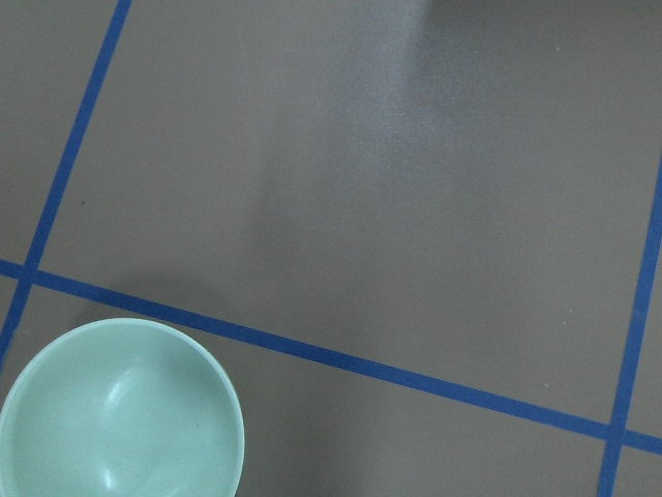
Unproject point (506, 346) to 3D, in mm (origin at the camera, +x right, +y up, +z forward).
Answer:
(115, -66, 314)

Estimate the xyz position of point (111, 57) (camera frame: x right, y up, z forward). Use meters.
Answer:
(-0.157, 0.135, 0.339)

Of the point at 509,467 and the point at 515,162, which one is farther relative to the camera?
the point at 515,162

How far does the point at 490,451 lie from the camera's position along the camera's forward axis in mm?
307

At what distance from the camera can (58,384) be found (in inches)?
10.93

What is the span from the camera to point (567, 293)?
318 millimetres

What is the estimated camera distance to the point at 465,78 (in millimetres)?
335

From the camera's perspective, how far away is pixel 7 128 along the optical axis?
1.095ft

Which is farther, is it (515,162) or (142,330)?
(515,162)

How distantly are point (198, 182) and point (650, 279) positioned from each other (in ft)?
1.024

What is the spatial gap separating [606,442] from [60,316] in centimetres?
36.8

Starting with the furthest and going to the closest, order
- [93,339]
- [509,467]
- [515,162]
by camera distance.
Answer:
[515,162] → [509,467] → [93,339]

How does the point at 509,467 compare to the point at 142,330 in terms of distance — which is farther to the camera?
the point at 509,467

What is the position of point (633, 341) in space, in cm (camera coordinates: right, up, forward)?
(19.9, -6.2, 31.4)

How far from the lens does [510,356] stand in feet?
1.029

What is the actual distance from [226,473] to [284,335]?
8.8 centimetres

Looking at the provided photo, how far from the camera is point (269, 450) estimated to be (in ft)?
1.013

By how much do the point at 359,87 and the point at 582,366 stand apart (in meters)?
0.240

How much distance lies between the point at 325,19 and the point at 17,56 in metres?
0.222

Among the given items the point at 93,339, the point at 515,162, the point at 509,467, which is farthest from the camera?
the point at 515,162

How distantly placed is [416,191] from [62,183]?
0.244 m

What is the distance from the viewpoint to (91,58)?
33.9cm

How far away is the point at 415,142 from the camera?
33.0 centimetres
